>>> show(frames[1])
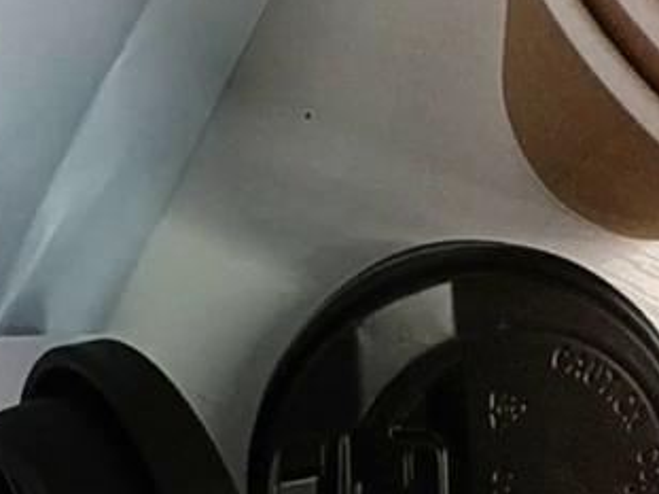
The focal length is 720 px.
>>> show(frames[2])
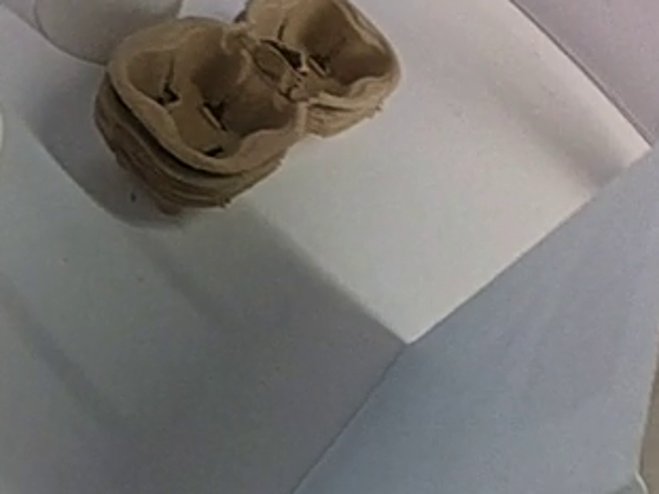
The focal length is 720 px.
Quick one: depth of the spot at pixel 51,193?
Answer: About 0.406 m.
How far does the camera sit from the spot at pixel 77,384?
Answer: About 0.353 m.
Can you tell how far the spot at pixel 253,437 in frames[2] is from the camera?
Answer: About 0.382 m.
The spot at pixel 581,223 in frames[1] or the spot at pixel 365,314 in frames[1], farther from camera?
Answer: The spot at pixel 581,223 in frames[1].
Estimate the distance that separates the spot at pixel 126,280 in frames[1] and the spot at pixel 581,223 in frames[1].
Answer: About 0.107 m.
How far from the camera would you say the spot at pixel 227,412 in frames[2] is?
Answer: About 0.383 m.
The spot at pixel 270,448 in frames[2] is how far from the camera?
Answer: About 0.383 m.
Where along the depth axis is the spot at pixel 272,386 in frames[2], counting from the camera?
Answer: About 0.404 m.
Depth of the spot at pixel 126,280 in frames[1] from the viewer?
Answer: About 0.164 m.
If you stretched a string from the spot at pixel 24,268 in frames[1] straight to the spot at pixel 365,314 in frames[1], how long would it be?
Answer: About 0.057 m.
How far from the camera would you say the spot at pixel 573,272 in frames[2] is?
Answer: About 0.243 m.
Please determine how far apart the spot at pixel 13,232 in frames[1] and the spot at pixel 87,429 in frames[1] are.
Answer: About 0.032 m.
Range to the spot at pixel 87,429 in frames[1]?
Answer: About 0.096 m.
